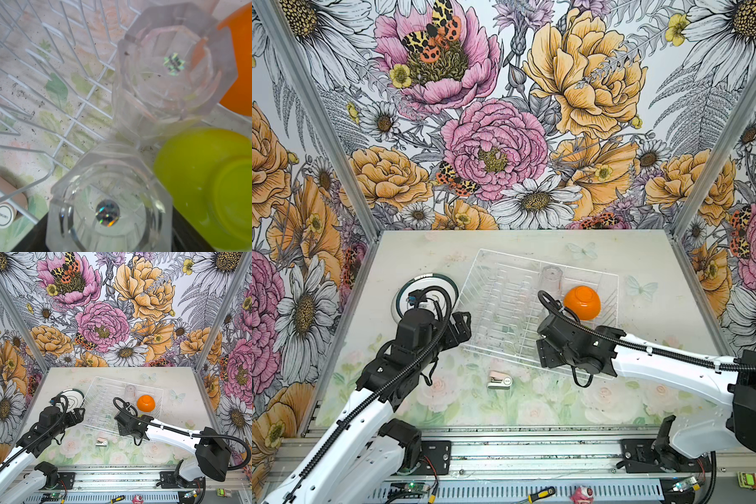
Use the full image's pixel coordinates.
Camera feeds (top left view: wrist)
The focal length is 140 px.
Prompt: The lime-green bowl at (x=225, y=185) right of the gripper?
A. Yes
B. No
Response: A. Yes

